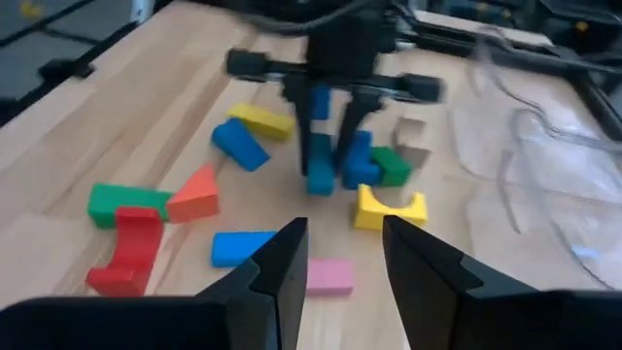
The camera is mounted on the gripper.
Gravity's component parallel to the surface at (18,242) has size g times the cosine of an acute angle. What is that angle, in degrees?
90 degrees
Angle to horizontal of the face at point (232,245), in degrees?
3 degrees
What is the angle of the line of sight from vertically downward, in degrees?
42 degrees
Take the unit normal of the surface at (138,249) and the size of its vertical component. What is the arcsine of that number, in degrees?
73 degrees
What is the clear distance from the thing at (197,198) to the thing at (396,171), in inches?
6.2 inches
